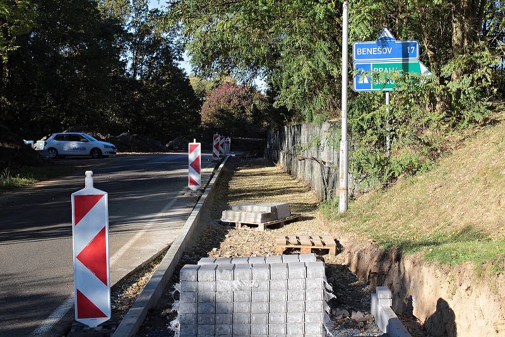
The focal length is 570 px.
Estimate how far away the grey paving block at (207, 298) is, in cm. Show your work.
Edge pixels: (198, 297), (215, 297)
Actual size ≈ 14.4 cm
Size in the image = 215 − 198 = 17 px
Depth = focal length × actual size / size in the image = 570 × 14.4 / 17 = 482.8 cm
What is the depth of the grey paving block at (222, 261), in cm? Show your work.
Edge pixels: (215, 261), (231, 260)
Actual size ≈ 15.5 cm
Size in the image = √((231 − 215)² + (261 − 260)²) = 16 px
Depth = focal length × actual size / size in the image = 570 × 15.5 / 16 = 552.2 cm
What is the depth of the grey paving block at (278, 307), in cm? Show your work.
Edge pixels: (269, 307), (286, 307)
Actual size ≈ 14.6 cm
Size in the image = 286 − 269 = 17 px
Depth = focal length × actual size / size in the image = 570 × 14.6 / 17 = 489.5 cm
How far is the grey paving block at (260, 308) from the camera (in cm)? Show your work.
Edge pixels: (250, 308), (269, 308)
Actual size ≈ 15.1 cm
Size in the image = 269 − 250 = 19 px
Depth = focal length × actual size / size in the image = 570 × 15.1 / 19 = 453.0 cm
